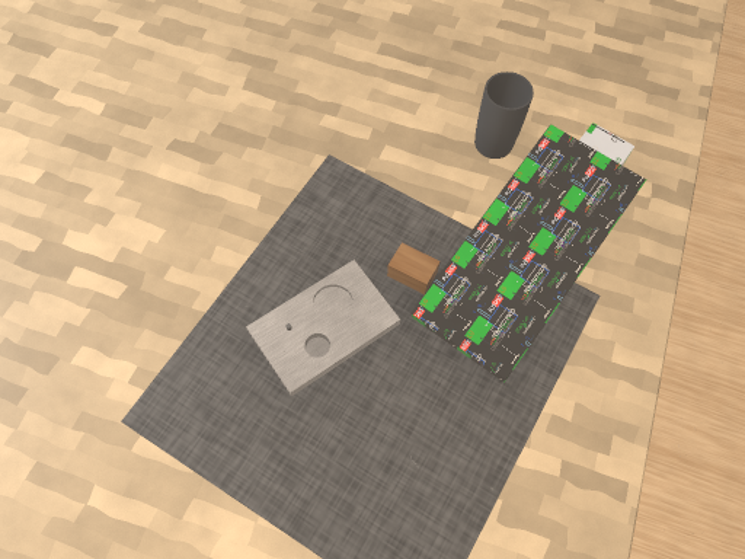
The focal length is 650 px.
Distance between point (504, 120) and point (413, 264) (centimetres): 16.8
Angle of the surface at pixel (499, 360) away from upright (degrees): 77
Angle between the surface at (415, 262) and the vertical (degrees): 90
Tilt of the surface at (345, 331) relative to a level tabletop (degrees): 0
